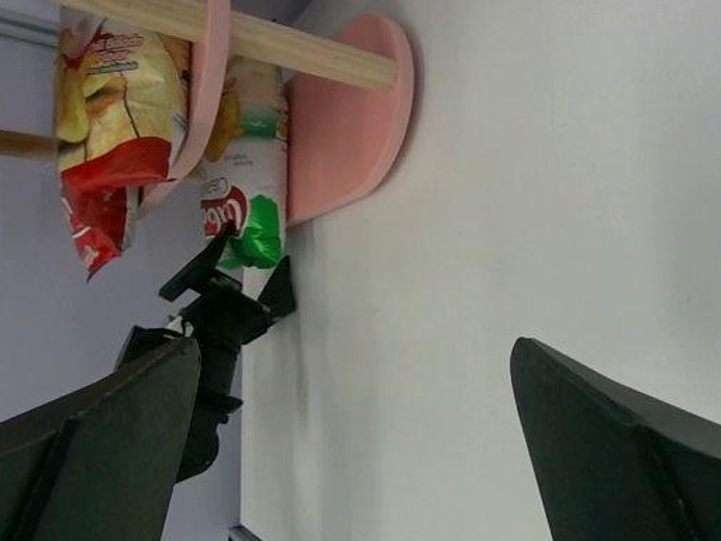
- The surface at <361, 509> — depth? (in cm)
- Around 53.3cm.
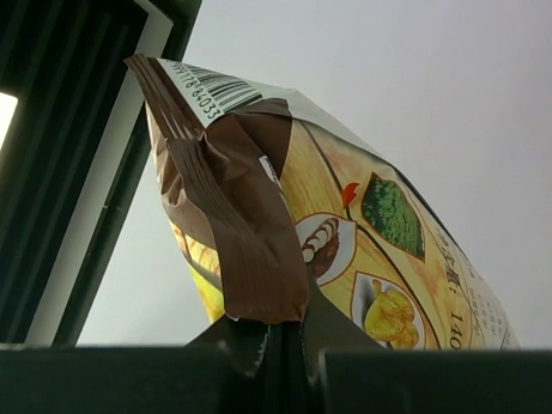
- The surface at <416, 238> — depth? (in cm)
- Around 16.2cm.
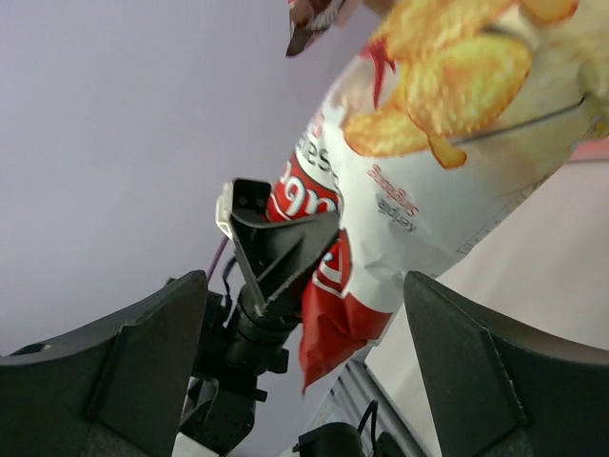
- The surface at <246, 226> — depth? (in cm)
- Around 29.9cm.
